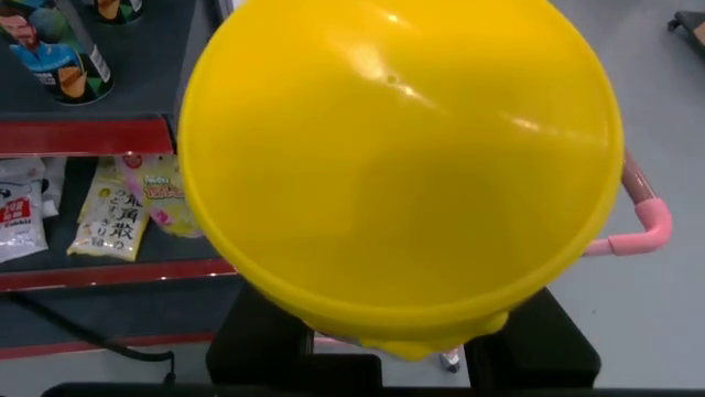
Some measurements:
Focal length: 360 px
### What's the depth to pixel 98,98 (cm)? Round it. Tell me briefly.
Looking through the camera, pixel 98,98 is about 41 centimeters away.

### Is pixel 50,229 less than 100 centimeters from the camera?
Yes.

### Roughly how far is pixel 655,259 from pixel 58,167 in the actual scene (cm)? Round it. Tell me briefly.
Going straight from pixel 655,259 to pixel 58,167 covers 194 centimeters.

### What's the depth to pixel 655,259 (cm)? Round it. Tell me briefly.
Pixel 655,259 is at a depth of 142 centimeters.

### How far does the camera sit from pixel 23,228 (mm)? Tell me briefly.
Seen from the camera, pixel 23,228 lies at a depth of 728 millimeters.

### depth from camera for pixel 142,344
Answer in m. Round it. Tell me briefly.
In this image, the depth of pixel 142,344 is roughly 1.06 meters.

